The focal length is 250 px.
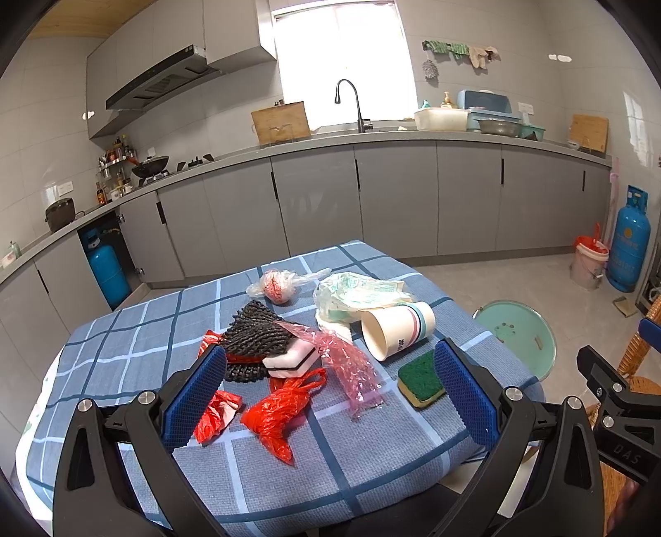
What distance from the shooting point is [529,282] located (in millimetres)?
1113

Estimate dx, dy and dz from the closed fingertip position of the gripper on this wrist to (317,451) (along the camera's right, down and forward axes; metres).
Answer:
(-0.010, 0.151, 0.085)

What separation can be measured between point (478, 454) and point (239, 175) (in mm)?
1416

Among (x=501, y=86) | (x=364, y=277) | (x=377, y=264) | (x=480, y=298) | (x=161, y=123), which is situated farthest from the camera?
(x=161, y=123)

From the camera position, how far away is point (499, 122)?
101.0 cm

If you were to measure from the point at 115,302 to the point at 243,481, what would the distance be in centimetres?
191.2

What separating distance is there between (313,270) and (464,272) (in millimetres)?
1104

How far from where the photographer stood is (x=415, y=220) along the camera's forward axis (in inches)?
50.76

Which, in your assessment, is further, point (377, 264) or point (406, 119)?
point (406, 119)

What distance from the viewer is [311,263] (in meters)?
0.589

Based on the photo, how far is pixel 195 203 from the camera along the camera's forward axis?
132.9 cm

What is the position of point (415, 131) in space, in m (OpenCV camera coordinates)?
(0.426, -0.677, 1.048)

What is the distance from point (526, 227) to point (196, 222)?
2036 mm

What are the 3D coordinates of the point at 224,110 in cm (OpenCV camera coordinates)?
(-77.1, -120.6, 151.9)

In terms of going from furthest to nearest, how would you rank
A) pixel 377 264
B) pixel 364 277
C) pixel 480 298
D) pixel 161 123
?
pixel 161 123
pixel 480 298
pixel 377 264
pixel 364 277

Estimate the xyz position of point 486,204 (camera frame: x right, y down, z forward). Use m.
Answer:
(0.883, -0.374, 1.192)

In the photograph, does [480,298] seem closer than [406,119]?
Yes

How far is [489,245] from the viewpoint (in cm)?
130.8

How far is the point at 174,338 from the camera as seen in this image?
40.4 centimetres

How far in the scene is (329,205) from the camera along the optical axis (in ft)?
4.240

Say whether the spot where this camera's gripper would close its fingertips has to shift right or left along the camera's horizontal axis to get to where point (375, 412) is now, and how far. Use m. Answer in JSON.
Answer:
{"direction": "right", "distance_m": 0.054}

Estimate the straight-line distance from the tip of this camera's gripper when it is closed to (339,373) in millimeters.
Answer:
153

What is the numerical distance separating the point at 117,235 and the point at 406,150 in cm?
207.2

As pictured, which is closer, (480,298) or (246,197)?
(480,298)

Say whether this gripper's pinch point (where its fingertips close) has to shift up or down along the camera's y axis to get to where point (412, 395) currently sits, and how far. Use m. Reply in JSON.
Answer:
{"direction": "down", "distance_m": 0.099}

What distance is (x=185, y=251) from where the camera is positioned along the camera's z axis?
1.492 metres

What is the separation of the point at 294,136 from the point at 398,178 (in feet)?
2.526
